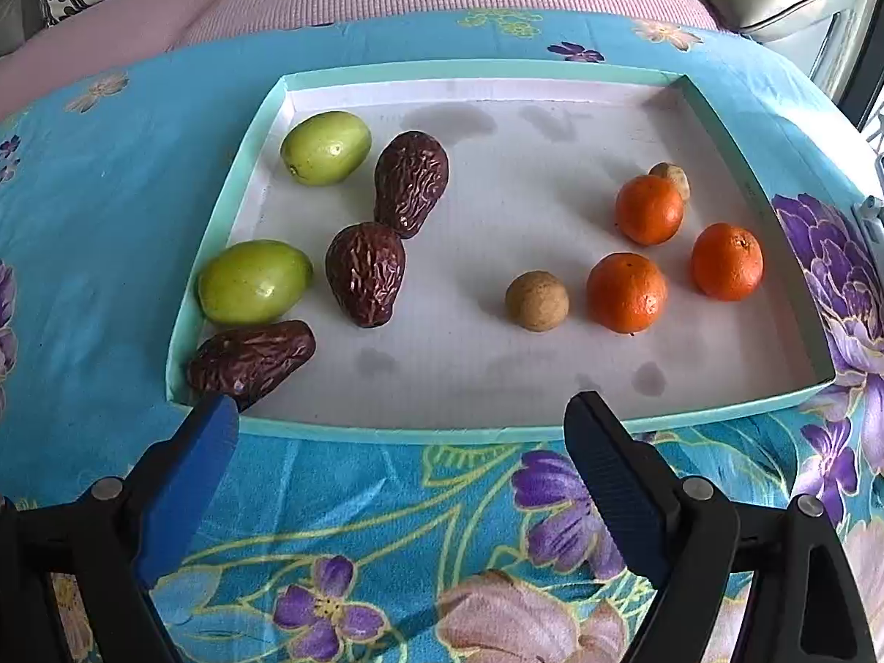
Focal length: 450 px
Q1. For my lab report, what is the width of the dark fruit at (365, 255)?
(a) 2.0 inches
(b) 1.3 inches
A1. (b) 1.3 inches

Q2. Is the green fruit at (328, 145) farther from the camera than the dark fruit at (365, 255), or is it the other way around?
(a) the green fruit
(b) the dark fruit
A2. (a) the green fruit

